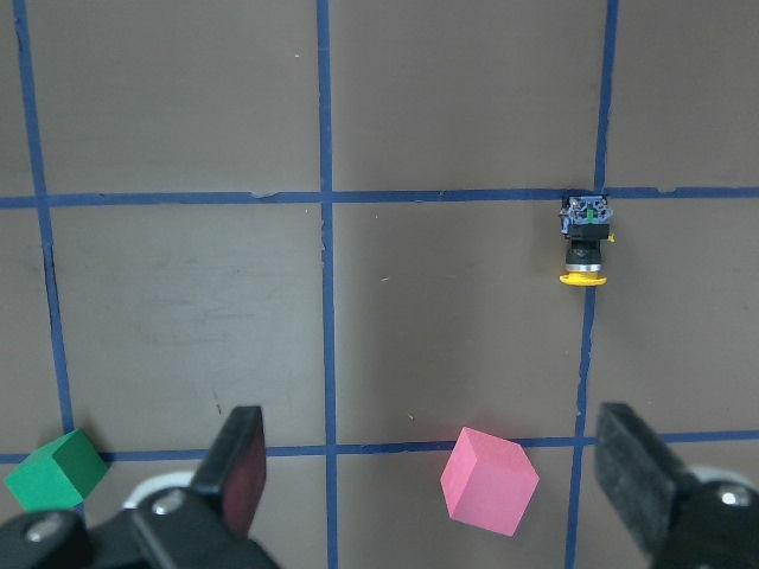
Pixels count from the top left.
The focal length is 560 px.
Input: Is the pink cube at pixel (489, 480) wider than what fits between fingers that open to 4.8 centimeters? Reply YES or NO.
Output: YES
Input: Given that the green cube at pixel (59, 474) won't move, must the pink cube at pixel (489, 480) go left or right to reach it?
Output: left
